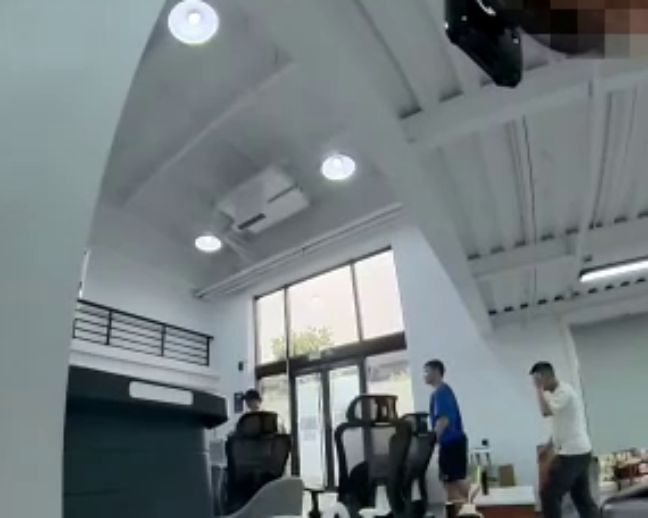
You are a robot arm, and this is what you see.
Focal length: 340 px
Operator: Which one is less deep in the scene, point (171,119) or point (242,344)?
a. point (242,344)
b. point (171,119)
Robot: b
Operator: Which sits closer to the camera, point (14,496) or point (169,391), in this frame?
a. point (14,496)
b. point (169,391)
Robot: a
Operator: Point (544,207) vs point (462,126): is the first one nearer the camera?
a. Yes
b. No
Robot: b
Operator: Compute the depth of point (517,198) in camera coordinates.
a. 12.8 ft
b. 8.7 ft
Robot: b
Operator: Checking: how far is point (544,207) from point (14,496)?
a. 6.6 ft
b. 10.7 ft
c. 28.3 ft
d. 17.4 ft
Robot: b
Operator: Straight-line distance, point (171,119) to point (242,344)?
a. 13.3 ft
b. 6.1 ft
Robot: a
